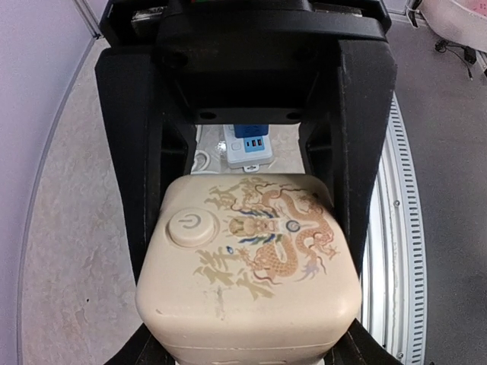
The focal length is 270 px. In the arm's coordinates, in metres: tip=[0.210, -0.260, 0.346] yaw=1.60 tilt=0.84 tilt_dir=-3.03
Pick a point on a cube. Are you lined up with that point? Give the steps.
Cube: pixel (247, 259)
Where the gripper would land if lowered vertically: (247, 315)
Offset right in the image ≈ 0.005 m
Offset up in the image ≈ 0.018 m
Image right, in the arm's axes = (cos(yaw), sin(yaw)) = (cos(1.60), sin(1.60)) = (-0.029, 1.000)
Image up, in the arm's axes = (-sin(yaw), cos(yaw)) = (-1.000, -0.029)
Move = offset right · image right + offset up · image up = 0.005 · (-0.029, 1.000) + 0.018 · (-1.000, -0.029) = (-0.018, 0.004) m
Goal = tip + move = (0.210, -0.260) + (-0.018, 0.004) = (0.192, -0.256) m
Length of the move = √((-0.018)² + 0.004²) = 0.018 m
Lined up (within 0.02 m)? 0.018 < 0.02, so yes
